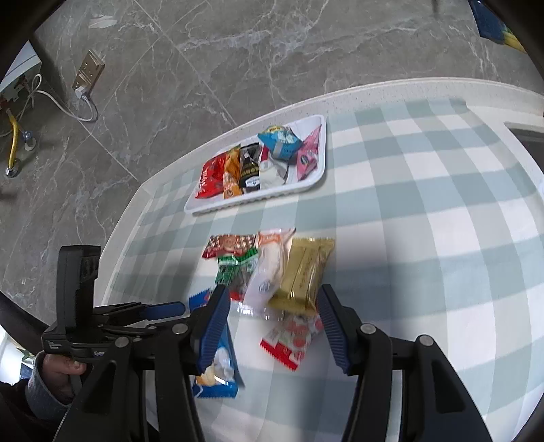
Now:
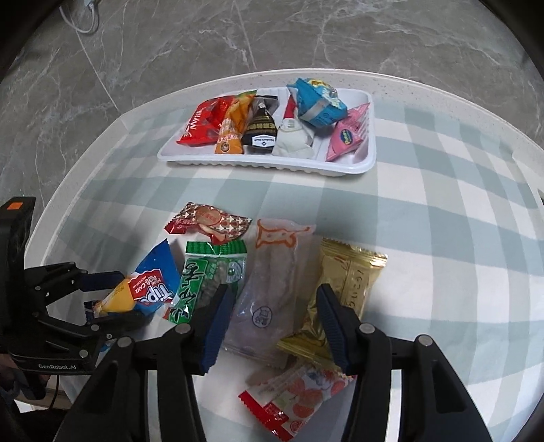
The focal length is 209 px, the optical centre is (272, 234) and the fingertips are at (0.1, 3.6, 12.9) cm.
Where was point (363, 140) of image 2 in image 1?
[316, 158]
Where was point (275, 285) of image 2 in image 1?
[271, 267]
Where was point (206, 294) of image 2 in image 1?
[233, 286]
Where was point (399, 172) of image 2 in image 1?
[352, 169]
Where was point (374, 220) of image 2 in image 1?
[334, 210]
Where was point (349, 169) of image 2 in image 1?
[306, 183]
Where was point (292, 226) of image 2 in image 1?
[280, 231]
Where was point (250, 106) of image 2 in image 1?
[239, 157]
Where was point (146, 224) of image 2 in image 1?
[188, 258]
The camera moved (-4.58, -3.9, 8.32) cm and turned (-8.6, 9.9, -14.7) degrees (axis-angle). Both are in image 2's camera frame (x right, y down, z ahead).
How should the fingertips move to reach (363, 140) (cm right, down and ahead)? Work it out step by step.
In image 1: (316, 158)
Lens distortion: too large to triangulate
Estimated depth ≈ 18.1 cm
Right of the camera ≈ 9.1 cm
Down from the camera ≈ -9.5 cm
Offset = (right, down, depth) - fingertips = (9.1, -9.5, 18.1) - (0.1, 3.6, 12.9) = (9.0, -13.1, 5.2) cm
If I closed now, would that point be between the fingertips? no
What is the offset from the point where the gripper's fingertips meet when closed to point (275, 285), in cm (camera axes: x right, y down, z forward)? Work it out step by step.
In image 1: (271, 267)
Lens distortion: small
Corrected for the turn = (271, 267) rotated by (8.6, -9.9, 14.7) degrees = (231, 230)
Disparity in y = 230 - 285 = -55 px
Pixels from centre = 230 - 234 = -4 px
Depth = (focal length × move down - pixels from centre × move ahead) / disparity = (209 × (-3.9) - (-4) × 8.32) / (-55) = (-815.1 - (-33.28)) / (-55) = -781.82 / (-55) = 14.2 cm
Right of the camera = (x - centre x) × depth / focal length = (275 - 272) × 14.2 / 209 = 0.2 cm
Down from the camera = (y - centre y) × depth / focal length = (285 - 234) × 14.2 / 209 = 3.5 cm
Offset = (right, down, depth) - fingertips = (0.2, 3.5, 14.2) - (0.1, 3.6, 12.9) = (0.1, -0.1, 1.3) cm
If I closed now, would that point be between the fingertips? maybe
